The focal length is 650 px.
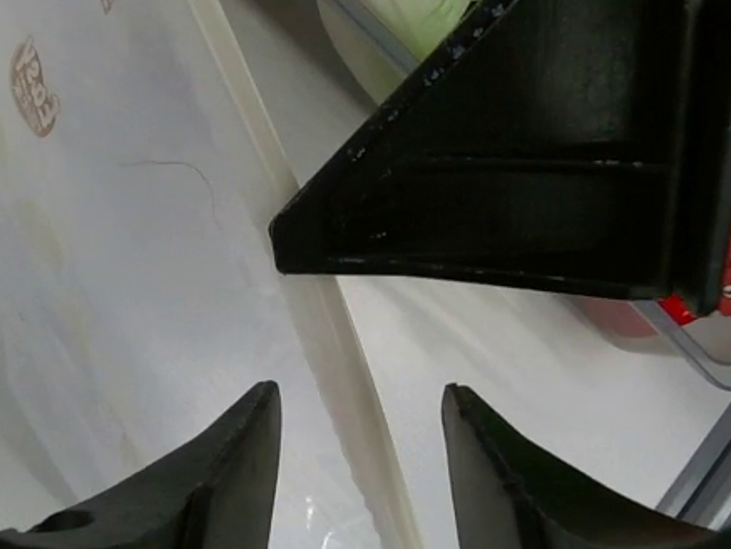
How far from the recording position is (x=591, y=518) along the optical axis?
76 millimetres

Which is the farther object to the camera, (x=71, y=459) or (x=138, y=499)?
(x=71, y=459)

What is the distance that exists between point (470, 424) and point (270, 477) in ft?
0.14

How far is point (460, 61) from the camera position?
4.69 inches

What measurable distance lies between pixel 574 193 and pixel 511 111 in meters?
0.02

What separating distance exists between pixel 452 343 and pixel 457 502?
23.5 centimetres

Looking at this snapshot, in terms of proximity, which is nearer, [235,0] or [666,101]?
[666,101]

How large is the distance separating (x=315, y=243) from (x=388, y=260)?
0.053 ft

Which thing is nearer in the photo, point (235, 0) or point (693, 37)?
point (693, 37)

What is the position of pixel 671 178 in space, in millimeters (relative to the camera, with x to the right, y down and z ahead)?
(52, -16, 110)

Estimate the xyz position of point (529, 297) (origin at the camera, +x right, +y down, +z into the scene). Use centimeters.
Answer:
(9.9, 1.4, 39.4)

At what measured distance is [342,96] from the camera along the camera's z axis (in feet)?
1.18

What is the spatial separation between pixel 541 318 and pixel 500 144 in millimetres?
288

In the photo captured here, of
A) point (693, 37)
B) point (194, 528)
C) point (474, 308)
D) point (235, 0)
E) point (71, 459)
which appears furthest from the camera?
point (474, 308)

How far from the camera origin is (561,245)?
0.13 metres

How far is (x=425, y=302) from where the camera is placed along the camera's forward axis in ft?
1.19

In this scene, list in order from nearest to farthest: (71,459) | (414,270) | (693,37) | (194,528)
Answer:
(194,528), (693,37), (414,270), (71,459)

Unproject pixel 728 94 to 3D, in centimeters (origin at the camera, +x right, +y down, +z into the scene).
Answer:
(5.3, -2.6, 9.6)

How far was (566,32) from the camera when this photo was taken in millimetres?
112

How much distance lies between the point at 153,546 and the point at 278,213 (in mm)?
88

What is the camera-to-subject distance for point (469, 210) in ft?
0.42

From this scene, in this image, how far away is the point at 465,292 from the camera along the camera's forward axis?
0.38 metres

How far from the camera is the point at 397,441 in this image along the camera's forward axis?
34.3 centimetres
